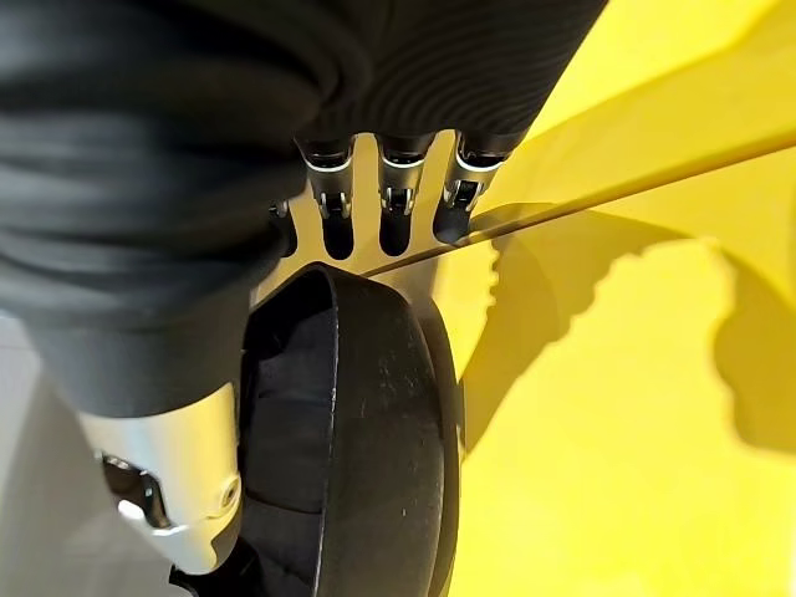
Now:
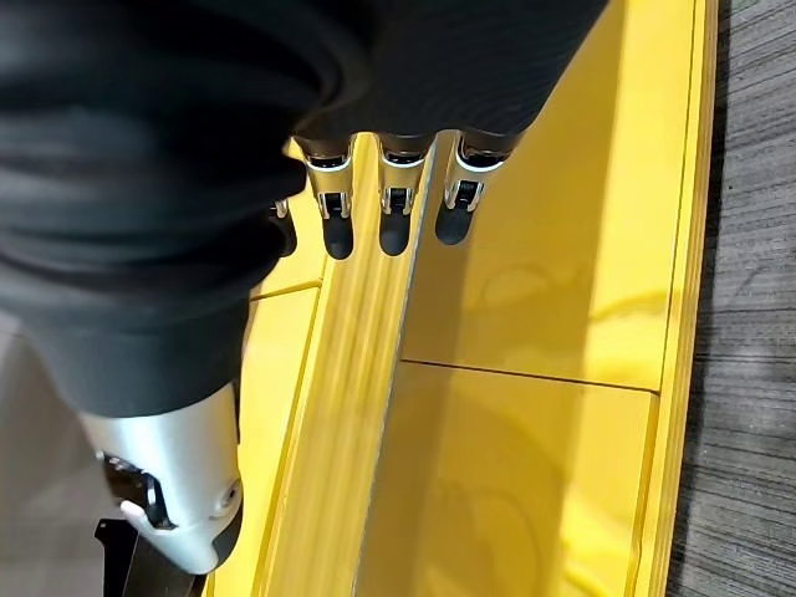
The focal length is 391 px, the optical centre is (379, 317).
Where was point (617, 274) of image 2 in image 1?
out of view
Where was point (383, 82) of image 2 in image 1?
on the gripper
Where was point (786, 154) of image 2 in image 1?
out of view
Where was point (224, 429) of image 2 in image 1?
on the gripper
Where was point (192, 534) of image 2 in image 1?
on the gripper
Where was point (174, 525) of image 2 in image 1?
on the gripper
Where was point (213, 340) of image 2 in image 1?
on the gripper
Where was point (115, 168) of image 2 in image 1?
on the gripper
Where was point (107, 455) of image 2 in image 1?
on the gripper
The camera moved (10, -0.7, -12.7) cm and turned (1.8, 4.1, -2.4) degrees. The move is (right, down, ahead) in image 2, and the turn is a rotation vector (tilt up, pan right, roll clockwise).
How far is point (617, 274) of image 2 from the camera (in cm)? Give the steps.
In image 1: out of view, so can't triangulate
Depth ≈ 45.9 cm
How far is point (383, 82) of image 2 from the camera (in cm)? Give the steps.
In image 1: it moves with the camera, so can't triangulate
Depth ≈ 6.4 cm
